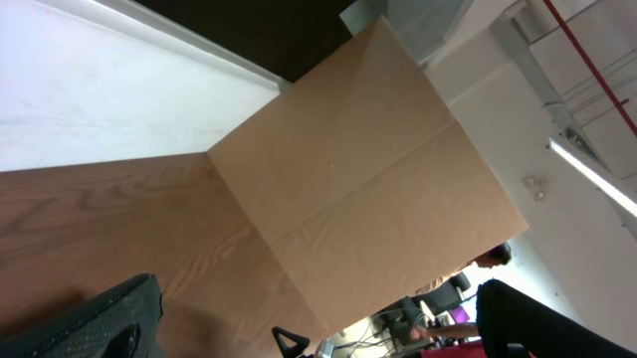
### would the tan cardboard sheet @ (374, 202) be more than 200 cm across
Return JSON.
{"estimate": false}

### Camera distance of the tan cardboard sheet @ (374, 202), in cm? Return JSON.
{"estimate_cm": 109.6}

